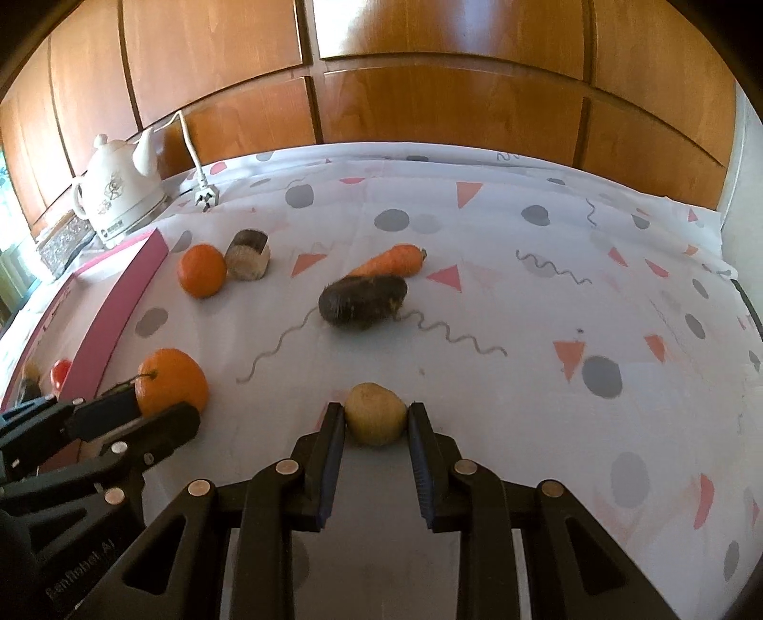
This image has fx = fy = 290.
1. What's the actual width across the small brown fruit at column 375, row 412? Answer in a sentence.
Edge to edge, the small brown fruit at column 375, row 412 spans 0.024 m.
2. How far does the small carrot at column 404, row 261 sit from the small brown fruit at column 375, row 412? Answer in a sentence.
The small brown fruit at column 375, row 412 and the small carrot at column 404, row 261 are 0.112 m apart.
